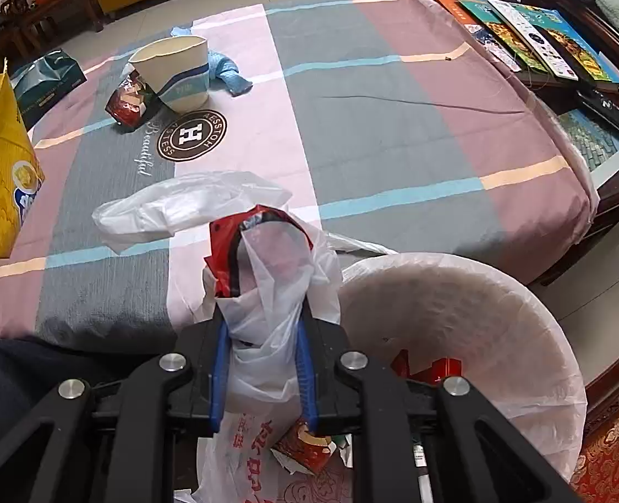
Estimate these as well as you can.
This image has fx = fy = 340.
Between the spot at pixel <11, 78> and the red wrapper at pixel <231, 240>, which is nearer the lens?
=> The red wrapper at pixel <231, 240>.
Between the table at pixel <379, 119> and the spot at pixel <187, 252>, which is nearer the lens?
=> The spot at pixel <187, 252>.
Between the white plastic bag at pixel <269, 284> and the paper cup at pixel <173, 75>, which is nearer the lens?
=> The white plastic bag.
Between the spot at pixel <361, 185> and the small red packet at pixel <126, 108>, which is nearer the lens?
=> The spot at pixel <361, 185>.
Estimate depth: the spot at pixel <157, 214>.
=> About 11.7 cm.
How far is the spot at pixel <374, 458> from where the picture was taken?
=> About 5.3 cm.
